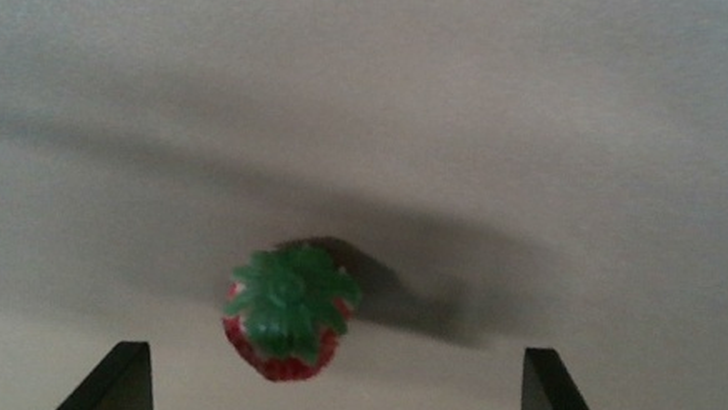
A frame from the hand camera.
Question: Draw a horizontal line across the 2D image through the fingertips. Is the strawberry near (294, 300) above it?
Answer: Yes.

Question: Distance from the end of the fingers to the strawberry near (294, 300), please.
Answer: 2.7 cm.

